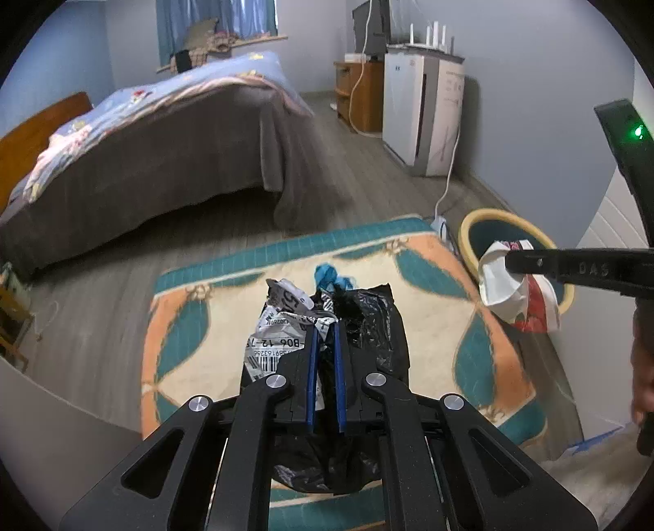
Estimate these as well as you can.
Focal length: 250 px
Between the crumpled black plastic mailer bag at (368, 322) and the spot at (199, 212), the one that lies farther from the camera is the spot at (199, 212).
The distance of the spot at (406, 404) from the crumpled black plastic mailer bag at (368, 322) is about eight centimetres.
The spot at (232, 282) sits thirty-seven centimetres from the camera.
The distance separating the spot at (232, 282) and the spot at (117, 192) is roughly seventy-two centimetres.
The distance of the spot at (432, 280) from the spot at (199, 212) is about ninety-three centimetres.
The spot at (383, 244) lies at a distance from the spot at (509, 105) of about eighty-three centimetres.
